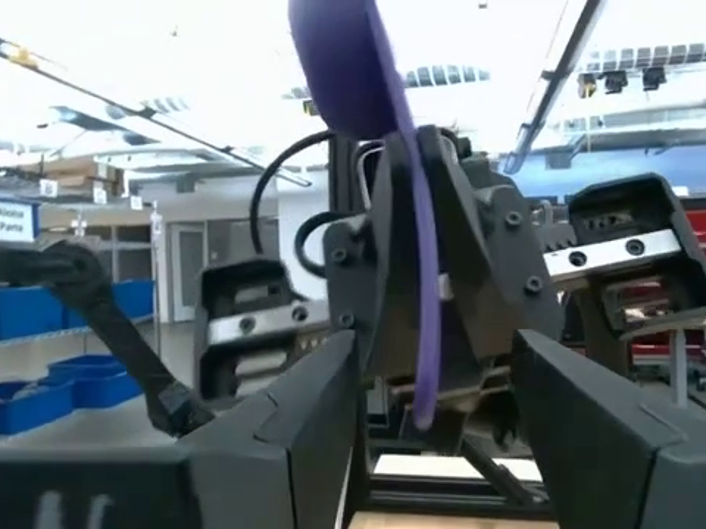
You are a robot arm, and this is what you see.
Can you tell how far the surface at <125, 398> is from the camera? I need it in m. -> The surface at <125, 398> sits 3.24 metres from the camera.
Give the range difference of the surface at <656, 359> relative to the surface at <390, 271>. I need it in m. -> The depth gap between the surface at <390, 271> and the farther surface at <656, 359> is 3.46 metres.
Distance, the surface at <53, 194> to the surface at <125, 398>? I need it in m. -> The vector from the surface at <53, 194> to the surface at <125, 398> has a length of 1.38 metres.
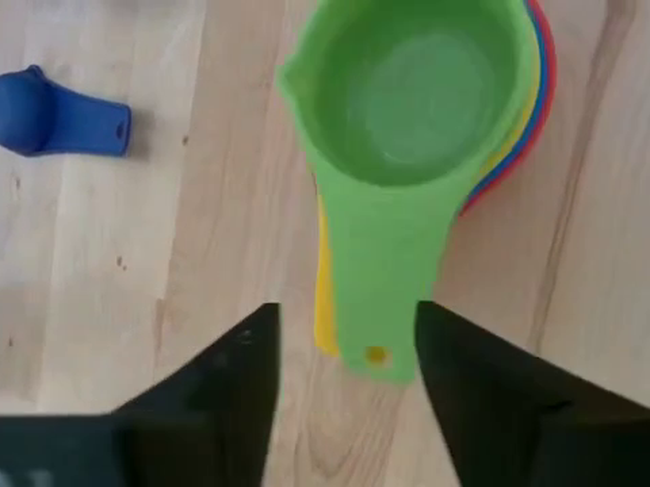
Can you tell how far the surface at <22, 376> is from the camera? I need it in m. -> The surface at <22, 376> sits 0.29 metres from the camera.
Give the range difference of the green cup at pixel <415, 100> relative to the surface at <438, 353>. I need it in m. -> The depth gap between the surface at <438, 353> and the farther green cup at pixel <415, 100> is 0.06 metres.
Distance, the surface at <383, 284> to the green cup at pixel <415, 100>? I need it in m. -> The vector from the surface at <383, 284> to the green cup at pixel <415, 100> has a length of 0.06 metres.
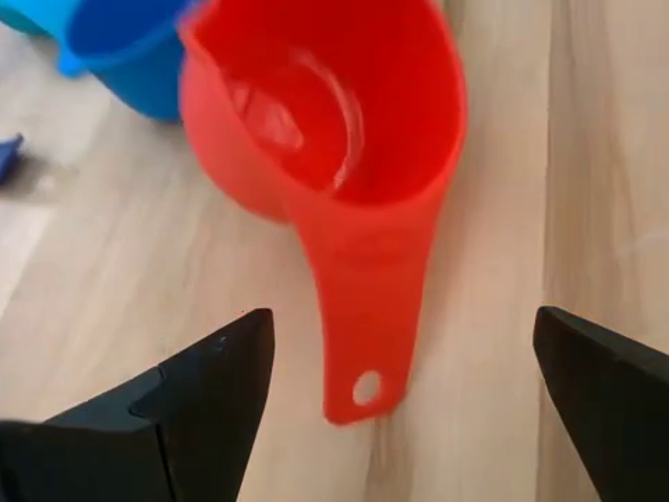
Can you tell how far the surface at <22, 237> is from the camera? I need it in m. -> The surface at <22, 237> sits 0.23 metres from the camera.
Give the range difference of the surface at <289, 244> relative to the red handle at pixel <363, 307>. I need it in m. -> The depth gap between the red handle at pixel <363, 307> and the farther surface at <289, 244> is 0.05 metres.
Distance, the surface at <99, 363> to the red handle at pixel <363, 307>? I need it in m. -> The vector from the surface at <99, 363> to the red handle at pixel <363, 307> has a length of 0.12 metres.
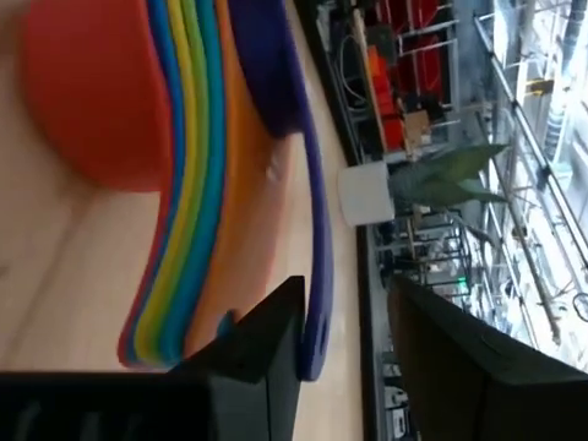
Can you tell how far the surface at <461, 192> is from the camera? I need it in m. -> The surface at <461, 192> sits 0.55 metres from the camera.
Distance, the surface at <374, 373> to the surface at <230, 199>? I need it in m. -> The vector from the surface at <374, 373> to the surface at <230, 199> has a length of 0.52 metres.
